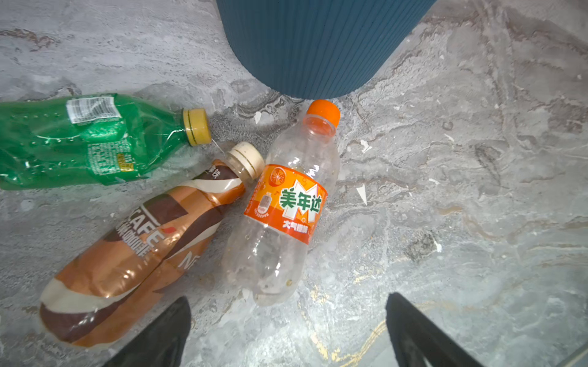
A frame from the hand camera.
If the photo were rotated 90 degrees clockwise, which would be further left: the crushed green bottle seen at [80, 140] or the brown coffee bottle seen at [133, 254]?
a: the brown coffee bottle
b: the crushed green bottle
a: the brown coffee bottle
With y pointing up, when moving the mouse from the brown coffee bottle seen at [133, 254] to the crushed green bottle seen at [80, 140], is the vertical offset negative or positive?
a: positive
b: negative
a: positive
